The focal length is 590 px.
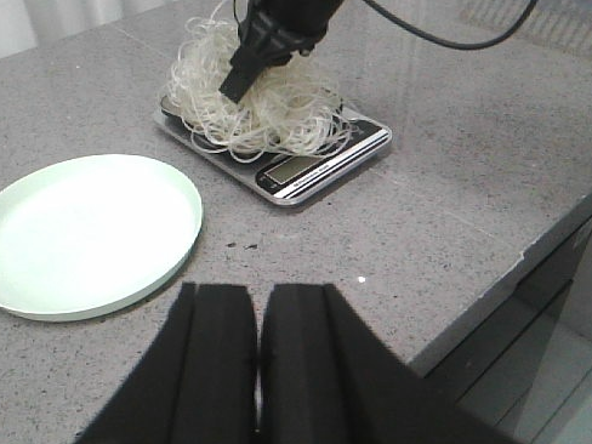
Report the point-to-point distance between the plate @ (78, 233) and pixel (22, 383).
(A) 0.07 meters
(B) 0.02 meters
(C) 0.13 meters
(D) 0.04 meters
(C) 0.13 meters
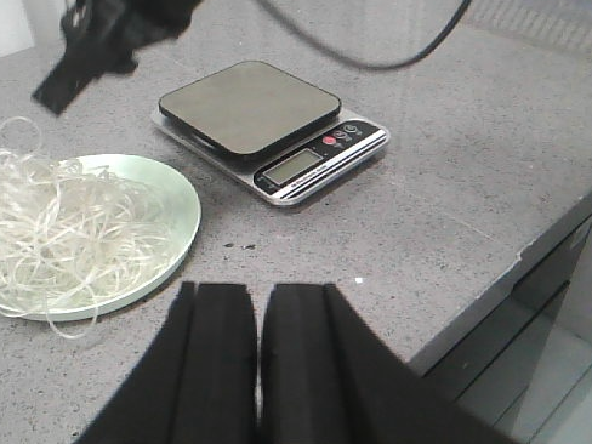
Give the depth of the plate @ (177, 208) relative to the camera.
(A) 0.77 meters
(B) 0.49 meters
(B) 0.49 meters
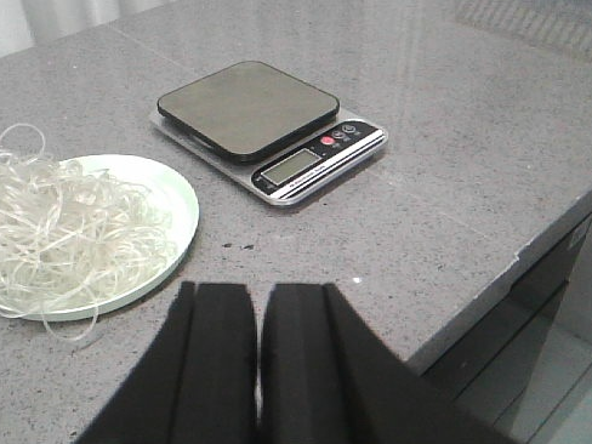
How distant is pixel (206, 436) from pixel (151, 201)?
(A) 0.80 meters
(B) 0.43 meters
(B) 0.43 meters
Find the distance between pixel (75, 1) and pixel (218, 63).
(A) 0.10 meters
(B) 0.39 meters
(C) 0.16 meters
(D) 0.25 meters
(D) 0.25 meters
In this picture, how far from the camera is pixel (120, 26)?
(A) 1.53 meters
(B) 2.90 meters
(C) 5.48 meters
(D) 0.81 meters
(D) 0.81 meters
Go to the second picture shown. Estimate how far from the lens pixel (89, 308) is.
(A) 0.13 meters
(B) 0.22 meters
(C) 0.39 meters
(C) 0.39 meters
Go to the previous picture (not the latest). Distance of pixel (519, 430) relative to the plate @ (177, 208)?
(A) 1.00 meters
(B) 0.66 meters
(A) 1.00 meters
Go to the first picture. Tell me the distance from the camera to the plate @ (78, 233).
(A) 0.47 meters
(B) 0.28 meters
(A) 0.47 meters
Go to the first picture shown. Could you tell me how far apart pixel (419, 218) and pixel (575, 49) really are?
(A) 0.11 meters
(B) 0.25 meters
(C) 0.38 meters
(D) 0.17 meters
(C) 0.38 meters
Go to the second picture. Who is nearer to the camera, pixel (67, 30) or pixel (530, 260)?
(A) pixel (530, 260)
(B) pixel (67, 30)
(B) pixel (67, 30)
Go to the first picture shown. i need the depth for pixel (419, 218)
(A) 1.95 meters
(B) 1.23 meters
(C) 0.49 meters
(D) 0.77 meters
(C) 0.49 meters
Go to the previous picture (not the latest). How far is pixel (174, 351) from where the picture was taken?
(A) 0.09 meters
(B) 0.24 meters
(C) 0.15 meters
(A) 0.09 meters
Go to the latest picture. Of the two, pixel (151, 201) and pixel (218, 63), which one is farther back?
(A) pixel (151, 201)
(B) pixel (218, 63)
(B) pixel (218, 63)
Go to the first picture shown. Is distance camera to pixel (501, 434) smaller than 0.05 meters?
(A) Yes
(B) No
(B) No
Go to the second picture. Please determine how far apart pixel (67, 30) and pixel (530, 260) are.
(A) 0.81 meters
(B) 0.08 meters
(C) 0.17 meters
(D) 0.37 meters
(D) 0.37 meters
